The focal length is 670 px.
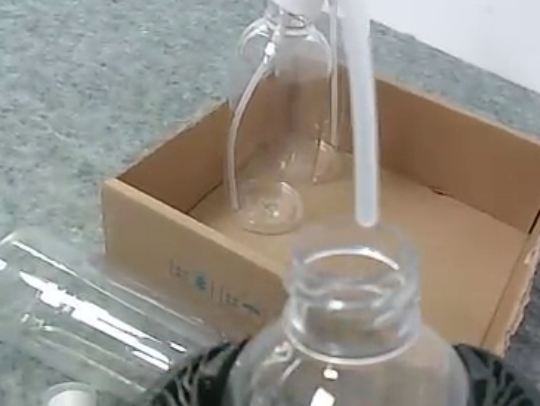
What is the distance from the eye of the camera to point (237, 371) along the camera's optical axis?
112 mm

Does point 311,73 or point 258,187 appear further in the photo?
point 258,187

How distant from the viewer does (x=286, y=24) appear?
28.6 centimetres

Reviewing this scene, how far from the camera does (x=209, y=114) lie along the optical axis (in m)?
0.34

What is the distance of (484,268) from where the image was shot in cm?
33.5

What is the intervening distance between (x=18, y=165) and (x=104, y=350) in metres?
0.14

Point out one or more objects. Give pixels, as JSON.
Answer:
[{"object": "clear bottle", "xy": [86, 301]}]

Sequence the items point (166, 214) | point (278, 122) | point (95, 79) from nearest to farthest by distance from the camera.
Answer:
point (166, 214)
point (278, 122)
point (95, 79)

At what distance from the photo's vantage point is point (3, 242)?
32.4 cm

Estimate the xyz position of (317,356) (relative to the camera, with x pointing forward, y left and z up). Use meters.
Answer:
(0.103, -0.007, -0.024)

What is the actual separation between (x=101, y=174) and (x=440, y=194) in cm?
18.7

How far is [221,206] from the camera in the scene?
350mm

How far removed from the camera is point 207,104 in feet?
1.45

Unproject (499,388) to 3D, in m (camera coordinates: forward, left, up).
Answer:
(0.100, -0.035, -0.029)

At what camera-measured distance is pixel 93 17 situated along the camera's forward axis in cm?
52.1

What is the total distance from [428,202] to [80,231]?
0.601 feet

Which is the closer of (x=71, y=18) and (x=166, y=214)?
(x=166, y=214)

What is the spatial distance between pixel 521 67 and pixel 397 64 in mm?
94
